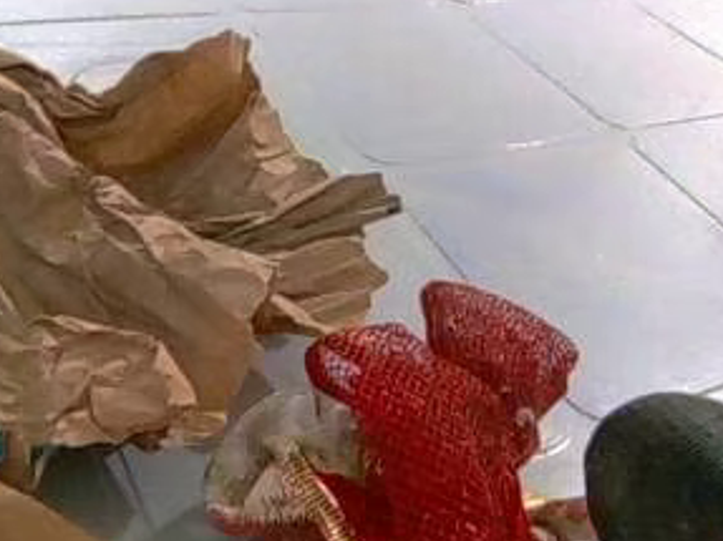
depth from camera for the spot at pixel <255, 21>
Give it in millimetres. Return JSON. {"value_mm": 390}
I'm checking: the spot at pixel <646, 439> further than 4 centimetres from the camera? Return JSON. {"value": true}
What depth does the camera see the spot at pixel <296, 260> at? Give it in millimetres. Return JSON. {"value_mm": 227}
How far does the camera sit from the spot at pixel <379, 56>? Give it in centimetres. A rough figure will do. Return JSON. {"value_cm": 39}
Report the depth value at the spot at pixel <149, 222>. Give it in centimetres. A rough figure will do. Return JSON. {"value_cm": 21}
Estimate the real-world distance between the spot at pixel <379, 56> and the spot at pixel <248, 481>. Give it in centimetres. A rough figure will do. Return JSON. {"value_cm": 25}
